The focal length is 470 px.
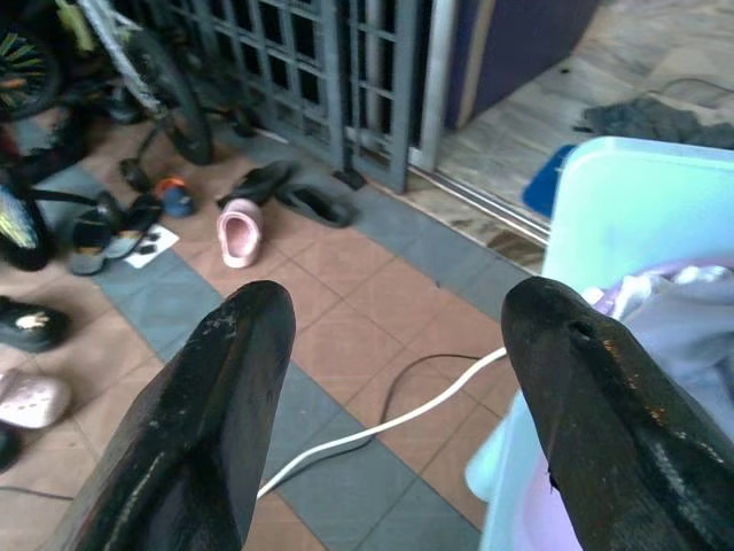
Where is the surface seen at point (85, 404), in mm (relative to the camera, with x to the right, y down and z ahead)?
(-546, 248, 885)

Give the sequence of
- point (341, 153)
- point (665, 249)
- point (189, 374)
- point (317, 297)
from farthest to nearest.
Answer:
point (341, 153) > point (317, 297) > point (665, 249) > point (189, 374)

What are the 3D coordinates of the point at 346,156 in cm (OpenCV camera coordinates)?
(-6.8, -31.2, 124.4)

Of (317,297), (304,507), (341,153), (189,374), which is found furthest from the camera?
(341,153)

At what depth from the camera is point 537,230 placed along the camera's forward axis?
1.112 metres

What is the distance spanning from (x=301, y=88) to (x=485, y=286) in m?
0.697

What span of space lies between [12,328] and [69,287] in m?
0.142

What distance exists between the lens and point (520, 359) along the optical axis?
9.8 cm

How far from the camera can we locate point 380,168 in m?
1.223

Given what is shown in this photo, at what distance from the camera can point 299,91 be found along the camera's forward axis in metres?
1.224

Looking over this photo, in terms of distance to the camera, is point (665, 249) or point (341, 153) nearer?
point (665, 249)

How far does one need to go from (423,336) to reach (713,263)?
0.664 meters

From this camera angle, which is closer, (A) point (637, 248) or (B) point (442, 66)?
(A) point (637, 248)

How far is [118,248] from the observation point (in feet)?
3.630

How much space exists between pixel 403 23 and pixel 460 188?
428mm

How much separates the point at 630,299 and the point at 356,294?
74.7 cm

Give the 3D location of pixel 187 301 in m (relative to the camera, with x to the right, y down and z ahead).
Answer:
(-0.406, 0.059, 1.026)

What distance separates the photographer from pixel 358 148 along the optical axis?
1.238m

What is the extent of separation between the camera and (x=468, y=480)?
0.781m

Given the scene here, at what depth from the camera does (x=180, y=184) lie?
47.26 inches

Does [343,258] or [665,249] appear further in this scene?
[343,258]

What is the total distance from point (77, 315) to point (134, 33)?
0.699 m

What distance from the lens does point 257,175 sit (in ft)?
4.034
